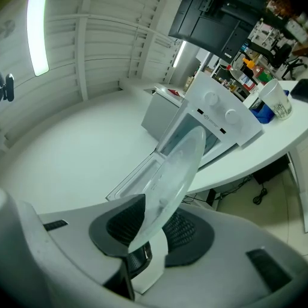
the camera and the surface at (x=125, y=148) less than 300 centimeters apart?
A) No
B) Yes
B
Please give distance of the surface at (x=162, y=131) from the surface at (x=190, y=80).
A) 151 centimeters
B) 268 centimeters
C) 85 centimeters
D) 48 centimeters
B
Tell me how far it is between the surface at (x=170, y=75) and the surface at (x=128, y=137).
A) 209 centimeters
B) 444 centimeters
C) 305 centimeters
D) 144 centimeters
C
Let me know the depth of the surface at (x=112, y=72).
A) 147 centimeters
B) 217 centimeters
A
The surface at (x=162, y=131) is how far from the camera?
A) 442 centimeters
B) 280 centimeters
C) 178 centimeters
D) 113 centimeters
D
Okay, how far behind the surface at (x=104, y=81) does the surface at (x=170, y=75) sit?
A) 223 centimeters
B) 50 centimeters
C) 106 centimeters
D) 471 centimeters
C
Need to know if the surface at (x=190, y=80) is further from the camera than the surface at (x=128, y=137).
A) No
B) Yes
B
